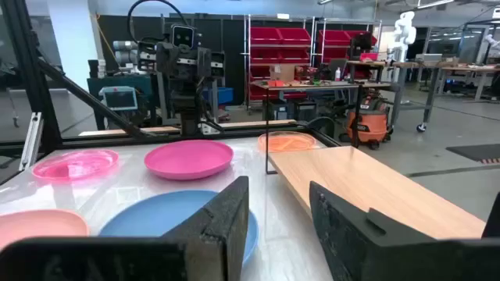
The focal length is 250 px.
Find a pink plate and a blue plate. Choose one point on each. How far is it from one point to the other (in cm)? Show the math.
Pink plate: at (184, 160), depth: about 58.0 cm
Blue plate: at (155, 215), depth: about 35.5 cm
Difference across the image: about 6.3 cm
Depth difference = 58.0 - 35.5 = 22.5 cm
Straight-line distance = sqrt(difference across the image^2 + depth difference^2) = sqrt(6.3^2 + 22.5^2) = 23.4 cm
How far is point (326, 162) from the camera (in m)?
0.469
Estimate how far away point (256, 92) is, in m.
3.642
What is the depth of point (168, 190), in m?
0.453
